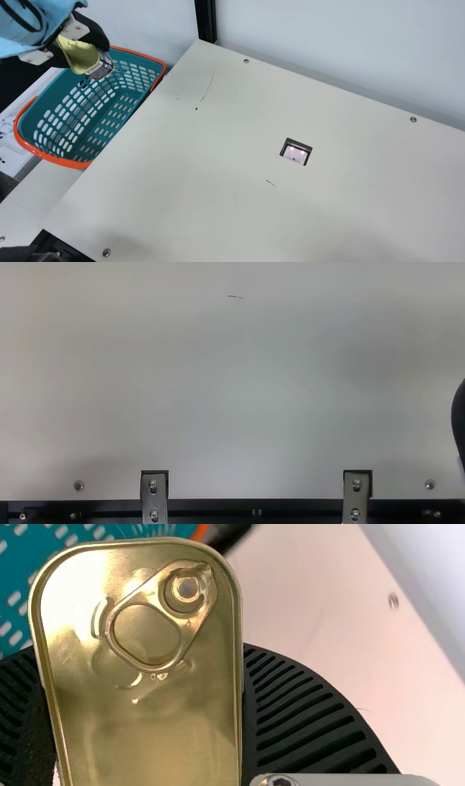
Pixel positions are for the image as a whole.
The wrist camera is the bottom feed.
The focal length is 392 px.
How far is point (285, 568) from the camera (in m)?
0.39
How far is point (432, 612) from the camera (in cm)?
49.3
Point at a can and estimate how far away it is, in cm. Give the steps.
Location: (159, 779)
Opposite edges: (48, 704), (242, 691)
Size in the image = sqrt((242 - 48)^2 + (704 - 691)^2) = 194 px
Real size: about 5.2 cm
Distance from the camera = focal length * real size / size in the image = 392 * 5.2 / 194 = 10.5 cm
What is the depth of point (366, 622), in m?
0.43
